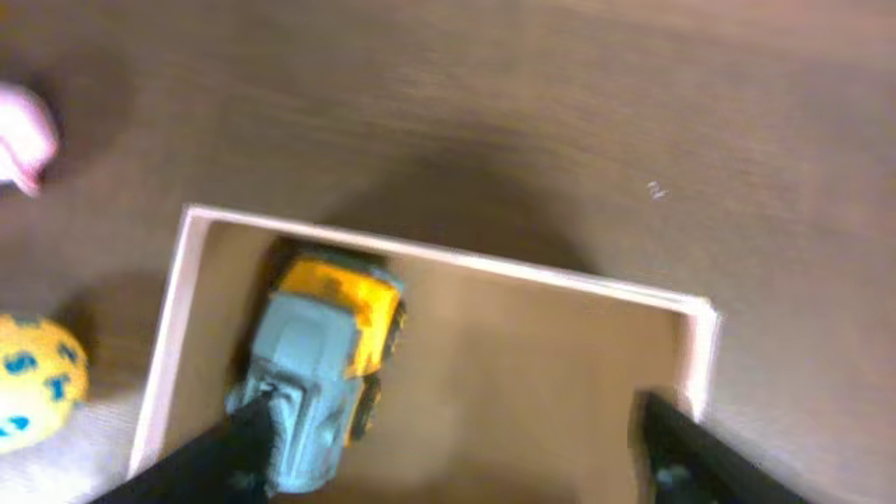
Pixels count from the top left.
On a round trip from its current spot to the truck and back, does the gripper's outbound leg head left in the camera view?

Yes.

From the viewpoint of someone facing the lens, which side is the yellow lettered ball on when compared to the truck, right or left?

Right.

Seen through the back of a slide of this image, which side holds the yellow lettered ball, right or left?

Right.

